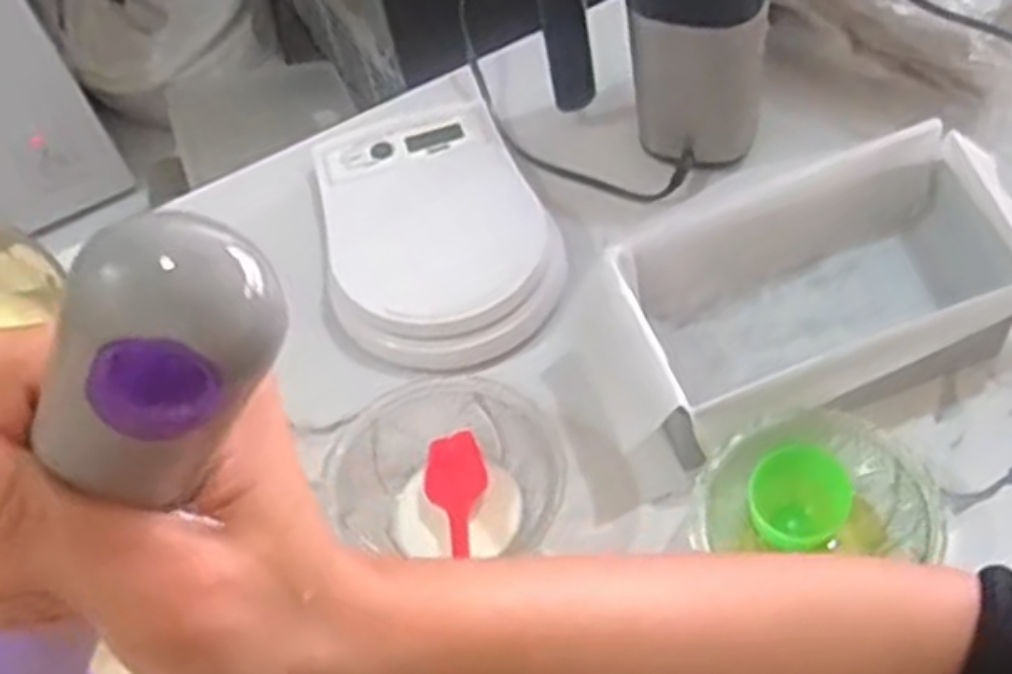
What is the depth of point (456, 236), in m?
0.657
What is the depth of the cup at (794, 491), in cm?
58.2
